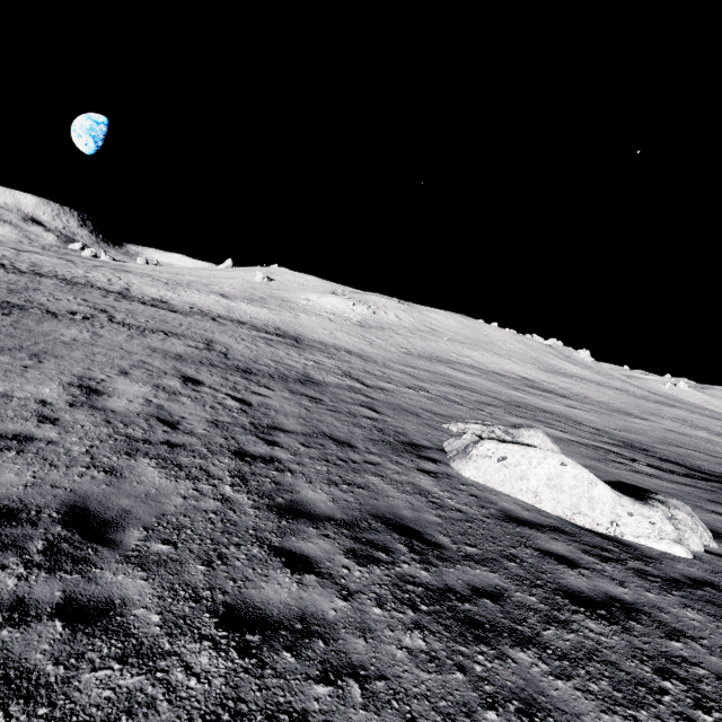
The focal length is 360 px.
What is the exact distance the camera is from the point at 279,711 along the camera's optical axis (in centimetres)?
250

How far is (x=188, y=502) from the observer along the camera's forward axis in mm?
5059

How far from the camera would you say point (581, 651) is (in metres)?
3.66

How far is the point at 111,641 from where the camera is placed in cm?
278

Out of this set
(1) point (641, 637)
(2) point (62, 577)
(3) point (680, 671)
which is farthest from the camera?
(1) point (641, 637)

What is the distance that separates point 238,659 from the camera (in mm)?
2830

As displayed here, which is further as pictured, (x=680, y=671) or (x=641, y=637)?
(x=641, y=637)

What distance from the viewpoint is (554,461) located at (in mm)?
7953

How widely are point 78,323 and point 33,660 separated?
17.7 meters

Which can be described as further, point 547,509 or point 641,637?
point 547,509

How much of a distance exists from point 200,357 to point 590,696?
51.0 feet

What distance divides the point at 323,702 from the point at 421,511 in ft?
12.9

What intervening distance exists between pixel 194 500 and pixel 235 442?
2514mm

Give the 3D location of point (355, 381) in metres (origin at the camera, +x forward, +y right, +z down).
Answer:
(18.47, -0.26, 1.07)

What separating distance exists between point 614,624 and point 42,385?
11.5m

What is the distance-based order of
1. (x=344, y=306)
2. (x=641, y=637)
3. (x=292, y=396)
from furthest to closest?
1. (x=344, y=306)
2. (x=292, y=396)
3. (x=641, y=637)

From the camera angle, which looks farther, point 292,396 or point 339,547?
point 292,396

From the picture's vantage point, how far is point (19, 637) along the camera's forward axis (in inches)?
105

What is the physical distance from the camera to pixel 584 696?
10.2 ft

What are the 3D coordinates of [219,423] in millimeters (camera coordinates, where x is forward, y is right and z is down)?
(8648, -3392, 1500)

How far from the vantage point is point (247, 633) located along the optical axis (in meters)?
3.09

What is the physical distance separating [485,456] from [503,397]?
19.0m

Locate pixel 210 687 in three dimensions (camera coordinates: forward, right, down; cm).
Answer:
(257, -107, 233)
